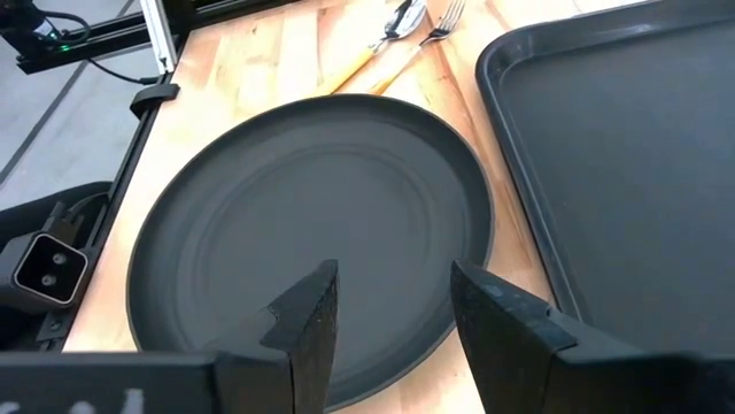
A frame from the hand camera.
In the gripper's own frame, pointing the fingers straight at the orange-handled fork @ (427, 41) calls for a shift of 2.3 inches right and 3.3 inches up.
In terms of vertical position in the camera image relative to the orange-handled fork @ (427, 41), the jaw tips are further down.
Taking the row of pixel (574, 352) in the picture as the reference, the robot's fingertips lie above it.
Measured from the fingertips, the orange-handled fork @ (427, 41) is 14.4 inches away.
